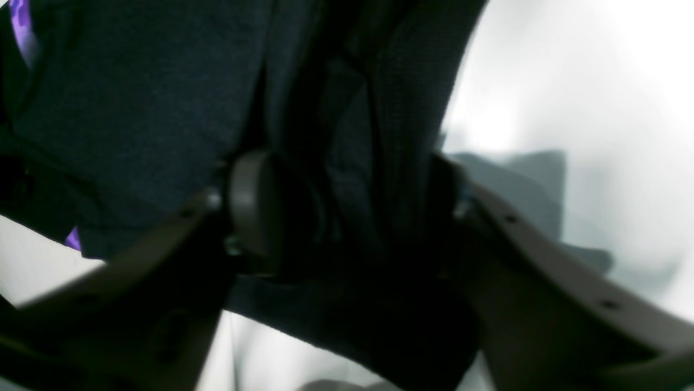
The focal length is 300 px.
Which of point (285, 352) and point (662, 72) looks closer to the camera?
point (662, 72)

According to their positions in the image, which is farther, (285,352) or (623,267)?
(285,352)

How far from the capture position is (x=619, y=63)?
84 mm

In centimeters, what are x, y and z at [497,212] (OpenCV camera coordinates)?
(3.8, 0.4, 7.6)

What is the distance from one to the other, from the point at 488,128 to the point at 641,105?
41mm

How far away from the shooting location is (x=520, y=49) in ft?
0.30

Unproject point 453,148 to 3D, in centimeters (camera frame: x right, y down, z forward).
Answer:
(3.5, -1.5, 9.7)

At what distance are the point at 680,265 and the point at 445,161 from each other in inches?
3.21

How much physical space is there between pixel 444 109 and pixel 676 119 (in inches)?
2.53

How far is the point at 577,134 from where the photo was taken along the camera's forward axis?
92mm

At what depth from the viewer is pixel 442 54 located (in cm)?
9.0

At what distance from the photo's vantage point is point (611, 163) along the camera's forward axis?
9.1 centimetres

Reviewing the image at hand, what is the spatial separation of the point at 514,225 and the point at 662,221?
61 millimetres

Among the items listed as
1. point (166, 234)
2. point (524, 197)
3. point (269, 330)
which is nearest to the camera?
point (166, 234)

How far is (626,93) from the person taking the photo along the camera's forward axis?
8.5 cm

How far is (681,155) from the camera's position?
0.09m

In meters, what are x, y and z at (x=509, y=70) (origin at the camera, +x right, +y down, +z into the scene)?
(0.051, -0.039, 0.093)

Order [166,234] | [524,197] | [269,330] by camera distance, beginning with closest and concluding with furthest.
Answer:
[166,234]
[524,197]
[269,330]

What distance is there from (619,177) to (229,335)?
0.646 feet

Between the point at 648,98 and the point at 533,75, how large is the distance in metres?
0.03

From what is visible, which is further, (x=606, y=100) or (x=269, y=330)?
(x=269, y=330)

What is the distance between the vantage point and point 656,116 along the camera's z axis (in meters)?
0.08

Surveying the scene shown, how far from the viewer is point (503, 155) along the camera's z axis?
0.10 meters
